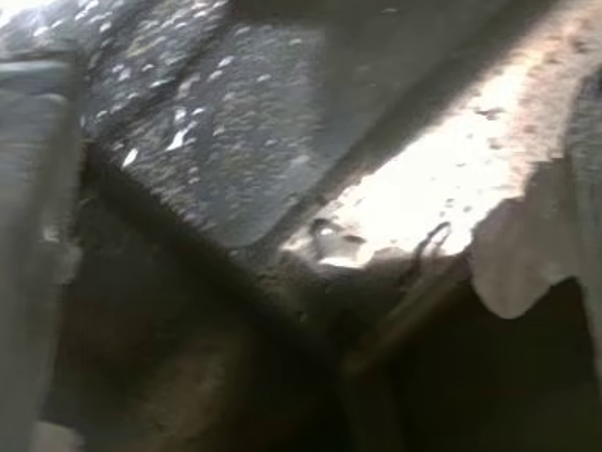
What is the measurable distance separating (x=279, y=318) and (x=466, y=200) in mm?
88

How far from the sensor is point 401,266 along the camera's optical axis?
1.357 ft

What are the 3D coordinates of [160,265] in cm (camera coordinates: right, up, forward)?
(-5.4, -1.4, 38.2)

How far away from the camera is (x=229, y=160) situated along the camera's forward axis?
15.23 inches

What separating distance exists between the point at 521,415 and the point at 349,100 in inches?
5.05

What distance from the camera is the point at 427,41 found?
14.91 inches

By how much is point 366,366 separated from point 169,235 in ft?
0.33

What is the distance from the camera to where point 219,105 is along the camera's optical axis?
0.38 meters

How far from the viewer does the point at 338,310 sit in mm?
418

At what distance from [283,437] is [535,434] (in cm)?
9.0

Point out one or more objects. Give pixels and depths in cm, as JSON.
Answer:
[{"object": "sink floor", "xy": [227, 38], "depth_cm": 36.9}]

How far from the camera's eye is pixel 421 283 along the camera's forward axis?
1.369 feet

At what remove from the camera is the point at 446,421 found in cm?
37.7

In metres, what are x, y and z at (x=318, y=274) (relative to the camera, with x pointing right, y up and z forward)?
(0.006, -0.019, 0.411)

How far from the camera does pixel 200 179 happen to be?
389 mm
